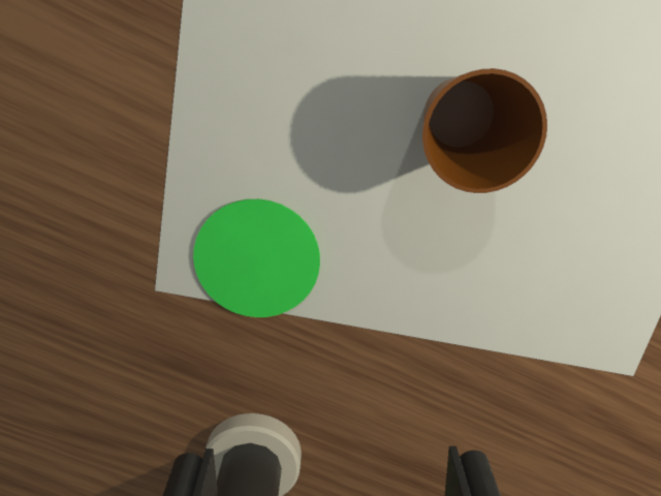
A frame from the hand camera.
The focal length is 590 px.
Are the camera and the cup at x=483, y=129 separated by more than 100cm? nope
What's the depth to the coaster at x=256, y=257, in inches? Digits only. 18.9
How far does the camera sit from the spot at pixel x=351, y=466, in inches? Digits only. 22.2
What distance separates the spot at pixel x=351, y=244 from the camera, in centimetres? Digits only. 48.0
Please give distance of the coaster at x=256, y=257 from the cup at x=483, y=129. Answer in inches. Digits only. 8.1
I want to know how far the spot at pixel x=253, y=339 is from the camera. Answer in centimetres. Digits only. 51.4
